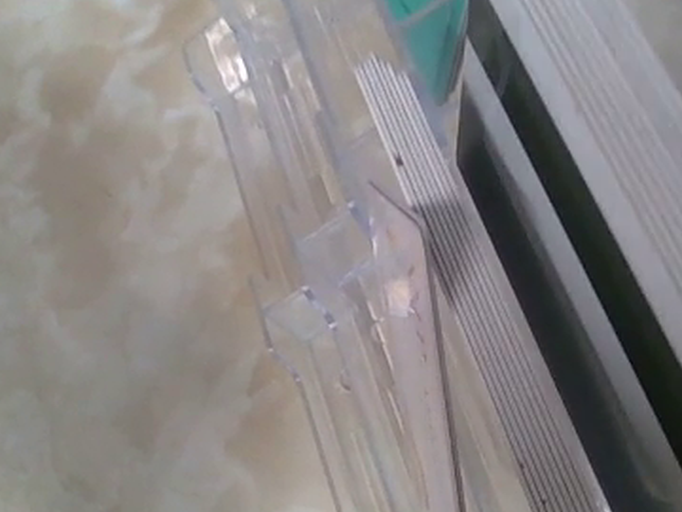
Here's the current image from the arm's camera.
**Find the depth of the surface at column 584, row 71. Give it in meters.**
~0.088 meters

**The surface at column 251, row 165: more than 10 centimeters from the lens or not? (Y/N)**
Y

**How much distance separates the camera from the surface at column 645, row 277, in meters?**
~0.079 meters

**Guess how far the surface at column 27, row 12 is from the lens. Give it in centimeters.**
~35.2 centimeters

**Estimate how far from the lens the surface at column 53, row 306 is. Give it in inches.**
~11.4 inches

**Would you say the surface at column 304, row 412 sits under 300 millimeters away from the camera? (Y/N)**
Y

